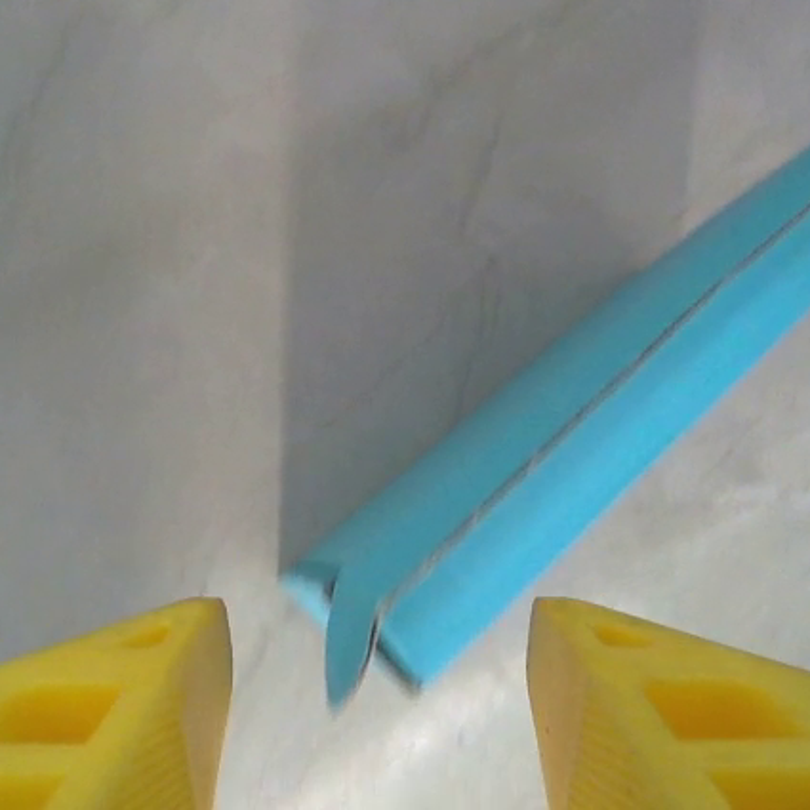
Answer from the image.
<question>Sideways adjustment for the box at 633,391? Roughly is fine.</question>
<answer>From here, 6 centimetres right.</answer>
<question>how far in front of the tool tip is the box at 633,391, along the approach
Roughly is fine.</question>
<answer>9 centimetres forward.</answer>
